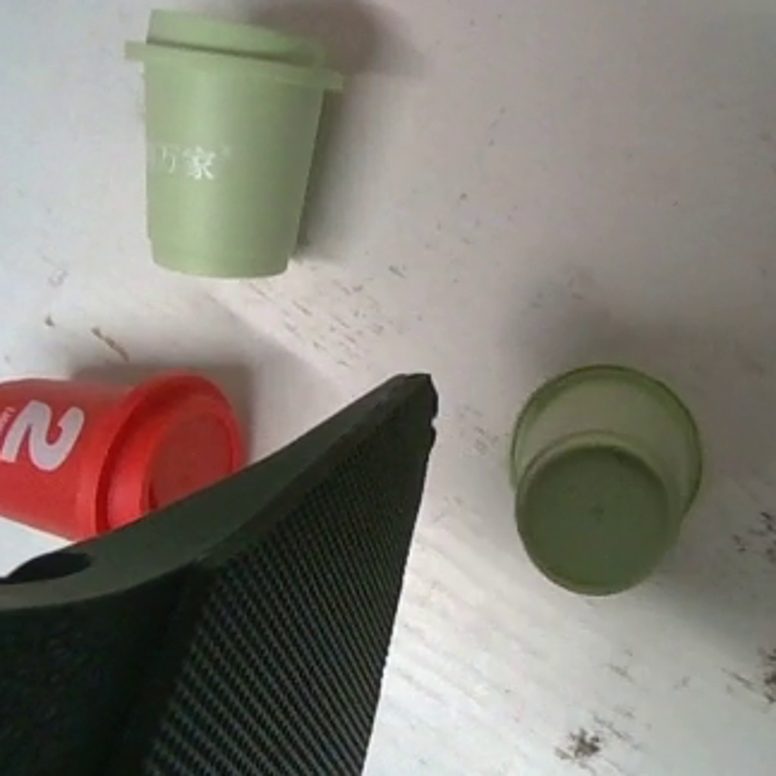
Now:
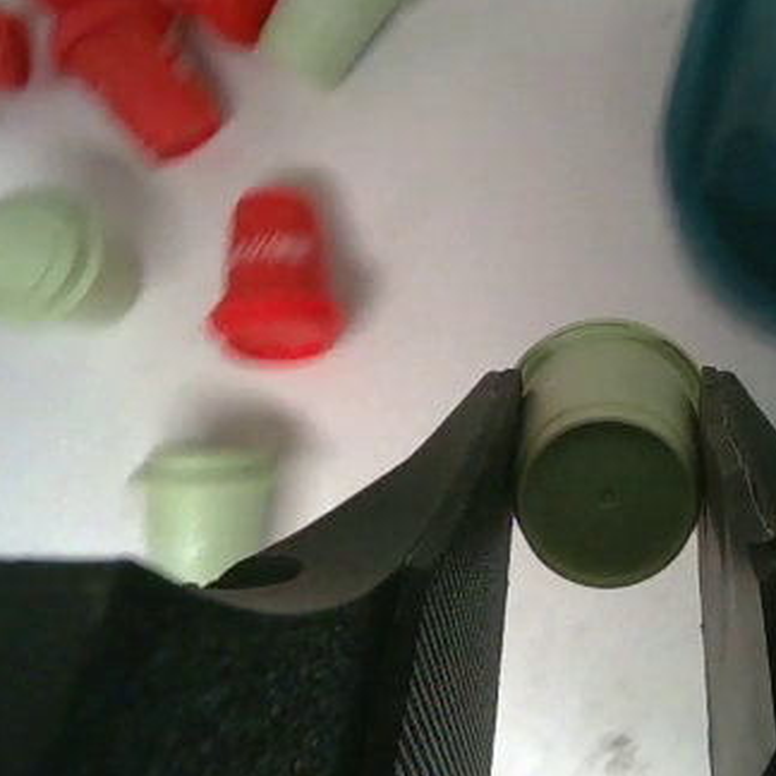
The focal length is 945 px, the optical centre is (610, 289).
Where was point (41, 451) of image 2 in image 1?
[27, 25]
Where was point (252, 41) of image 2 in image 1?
out of view
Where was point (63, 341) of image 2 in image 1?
out of view
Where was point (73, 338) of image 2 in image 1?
out of view
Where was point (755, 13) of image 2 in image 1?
out of view
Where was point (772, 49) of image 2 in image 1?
out of view
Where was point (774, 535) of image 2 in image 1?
on the gripper
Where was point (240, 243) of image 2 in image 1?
out of view
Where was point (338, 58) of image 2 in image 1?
out of view
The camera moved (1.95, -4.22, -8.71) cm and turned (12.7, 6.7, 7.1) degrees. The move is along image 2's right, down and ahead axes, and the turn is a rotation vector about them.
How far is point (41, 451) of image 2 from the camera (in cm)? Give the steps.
In image 1: (27, 25)
Lens distortion: too large to triangulate
Depth: about 26.4 cm
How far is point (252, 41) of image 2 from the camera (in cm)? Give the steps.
In image 1: out of view, so can't triangulate
Depth: about 28.4 cm
